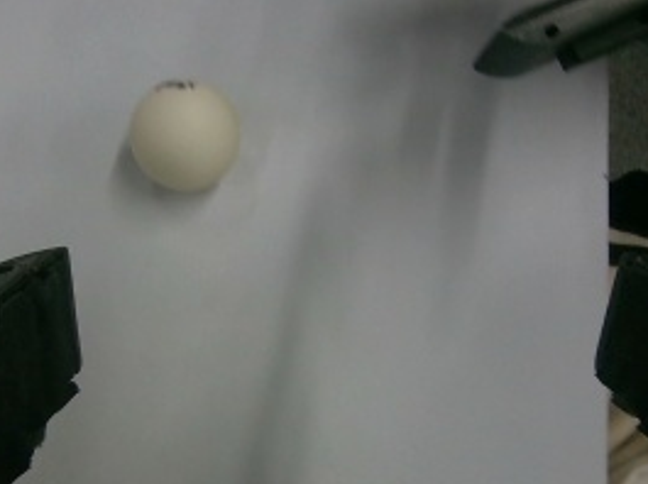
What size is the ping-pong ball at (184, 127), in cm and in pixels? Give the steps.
True size ≈ 3.8 cm
Endpoints: (184, 81), (184, 191)
Size in pixels = 191 - 81 = 110 px
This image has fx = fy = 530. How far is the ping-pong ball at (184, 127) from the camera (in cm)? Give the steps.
Depth = focal length * true size / size in pixels = 530 * 3.8 / 110 = 18.3 cm
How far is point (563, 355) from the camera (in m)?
0.211
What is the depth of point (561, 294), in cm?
21.9
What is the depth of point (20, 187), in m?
0.206
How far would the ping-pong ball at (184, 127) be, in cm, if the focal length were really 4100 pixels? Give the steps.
Depth = focal length * true size / size in pixels = 4100 * 3.8 / 110 = 141.6 cm
